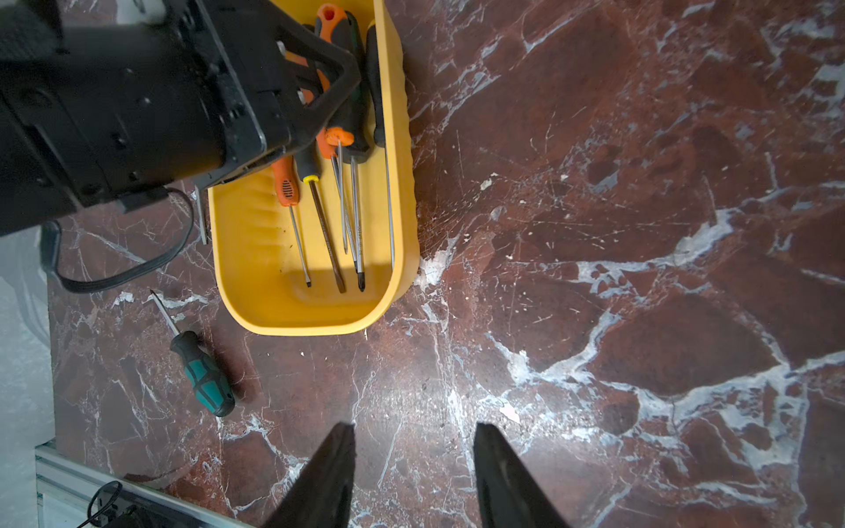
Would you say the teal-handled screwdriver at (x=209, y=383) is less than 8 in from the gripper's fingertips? nope
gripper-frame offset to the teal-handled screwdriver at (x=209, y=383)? left by 8.3 in, down by 5.9 in and forward by 6.3 in
